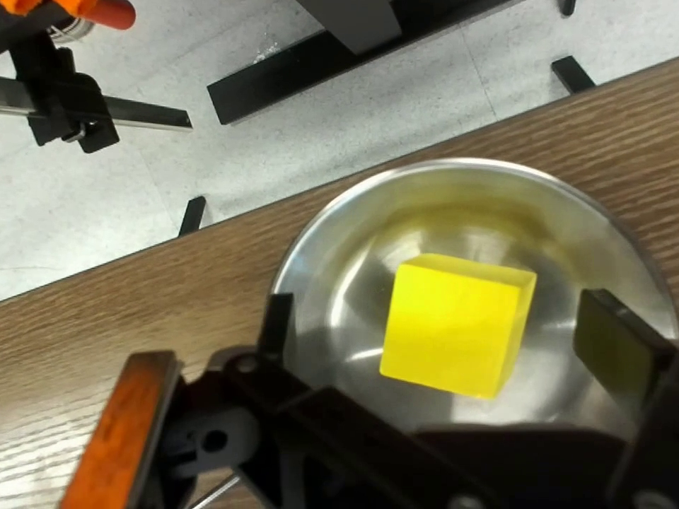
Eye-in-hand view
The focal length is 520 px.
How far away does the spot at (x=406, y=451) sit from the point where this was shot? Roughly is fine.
8 centimetres

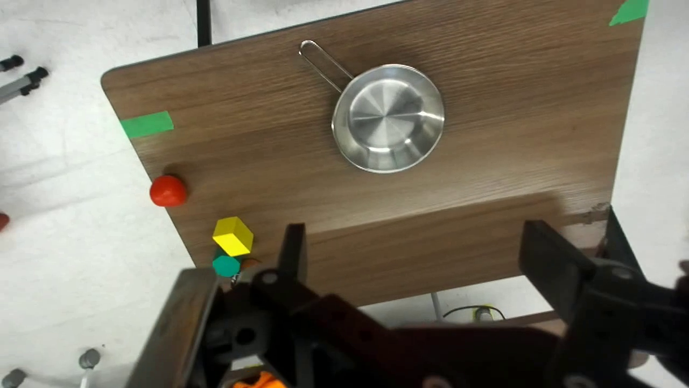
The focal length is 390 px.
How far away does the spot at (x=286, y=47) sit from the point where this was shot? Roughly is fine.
44 centimetres

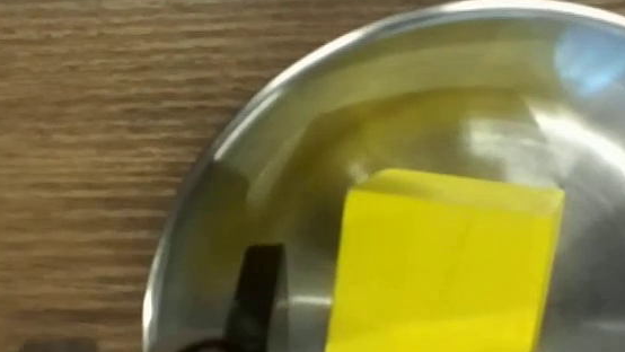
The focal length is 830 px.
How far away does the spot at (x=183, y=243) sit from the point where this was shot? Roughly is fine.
17 centimetres

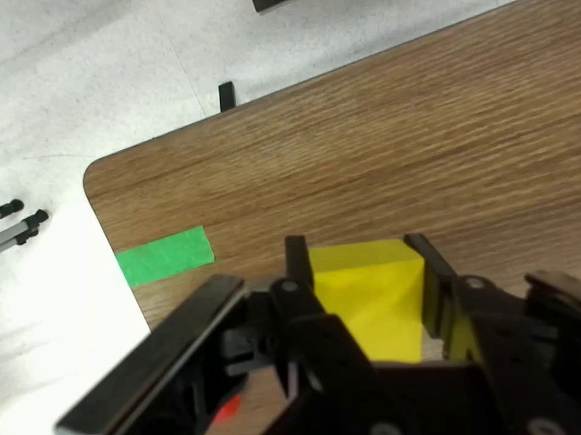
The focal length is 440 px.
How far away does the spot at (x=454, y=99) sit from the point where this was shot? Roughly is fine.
24 centimetres

